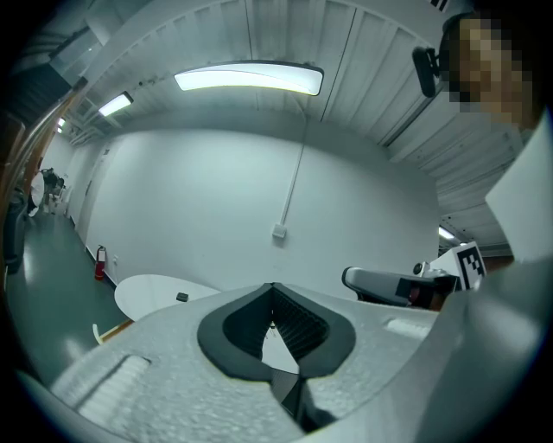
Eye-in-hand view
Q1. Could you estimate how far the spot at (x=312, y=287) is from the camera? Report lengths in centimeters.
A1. About 91.9 cm

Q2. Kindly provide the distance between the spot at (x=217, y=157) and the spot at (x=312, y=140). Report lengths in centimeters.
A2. About 93.4 cm

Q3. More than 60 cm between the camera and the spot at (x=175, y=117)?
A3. Yes

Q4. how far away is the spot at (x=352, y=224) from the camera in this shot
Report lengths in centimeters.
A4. About 100.5 cm

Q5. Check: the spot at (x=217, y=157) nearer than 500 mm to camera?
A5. No

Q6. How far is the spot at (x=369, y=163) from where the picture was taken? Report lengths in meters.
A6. About 1.112 m

